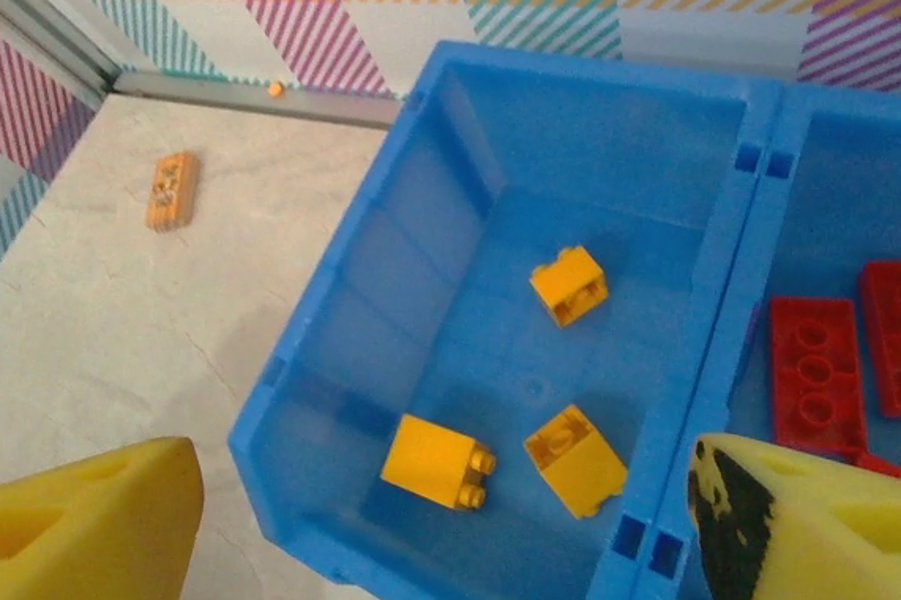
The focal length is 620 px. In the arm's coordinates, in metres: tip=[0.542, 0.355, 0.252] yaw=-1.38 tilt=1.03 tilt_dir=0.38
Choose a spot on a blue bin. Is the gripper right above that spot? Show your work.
Blue bin: pixel (409, 217)
Spot straight below the gripper: (590, 560)
Gap right in the picture: about -0.059 m
Gap up in the picture: about 0.144 m
Picture right, in the arm's axes = (cos(yaw), sin(yaw)) = (cos(-1.38), sin(-1.38)) = (0.190, -0.982)
Picture up, in the arm's axes = (-sin(yaw), cos(yaw)) = (0.982, 0.190)
Move = gap right * picture right + gap up * picture up = -0.059 * (0.190, -0.982) + 0.144 * (0.982, 0.190) = (0.130, 0.085) m
Target = tip + move = (0.542, 0.355) + (0.130, 0.085) = (0.672, 0.440) m
Distance to move = sqrt(0.130^2 + 0.085^2) = 0.155 m
Lined up (within 0.02 m)? 0.155 >= 0.02, so no
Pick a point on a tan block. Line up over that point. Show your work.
Tan block: pixel (172, 190)
Spot straight below the gripper: (590, 560)
Gap right in the picture: about -0.271 m
Gap up in the picture: about 0.249 m
Picture right, in the arm's axes = (cos(yaw), sin(yaw)) = (cos(-1.38), sin(-1.38)) = (0.190, -0.982)
Picture up, in the arm's axes = (-sin(yaw), cos(yaw)) = (0.982, 0.190)
Move = gap right * picture right + gap up * picture up = -0.271 * (0.190, -0.982) + 0.249 * (0.982, 0.190) = (0.193, 0.313) m
Target = tip + move = (0.542, 0.355) + (0.193, 0.313) = (0.735, 0.668) m
Distance to move = sqrt(0.193^2 + 0.313^2) = 0.368 m
Lined up to begin with (within 0.02 m)? 0.368 >= 0.02, so no
